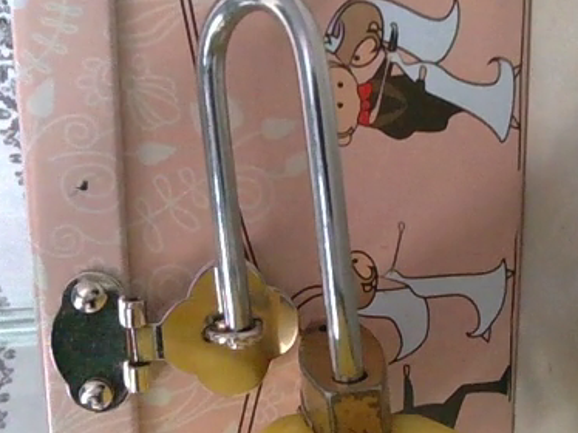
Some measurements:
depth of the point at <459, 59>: 10.6cm
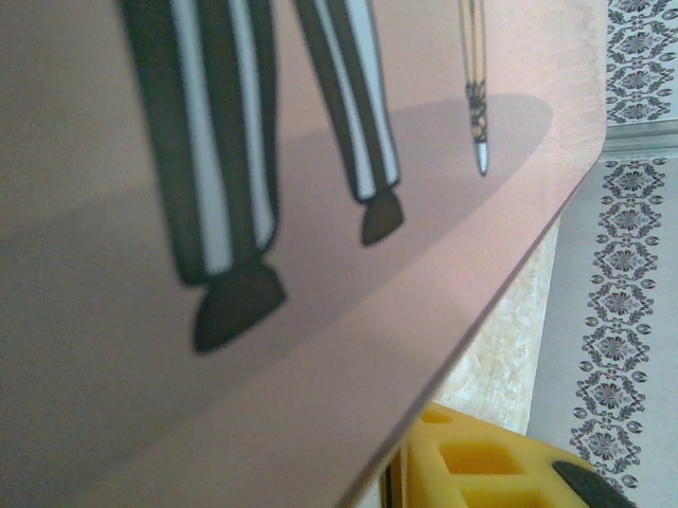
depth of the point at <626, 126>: 58.4cm
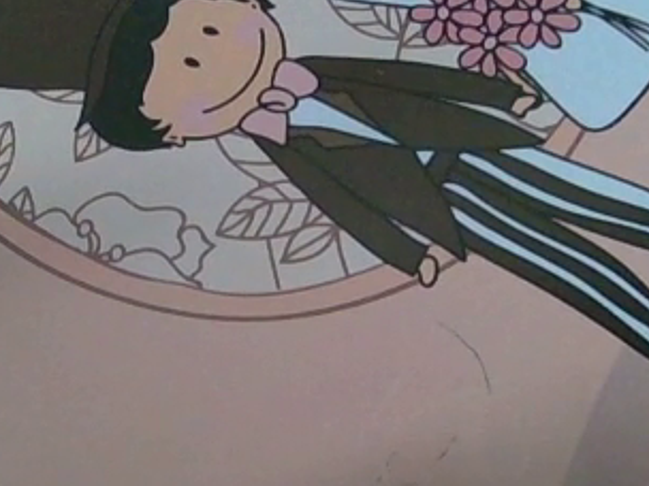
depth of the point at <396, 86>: 22.0cm
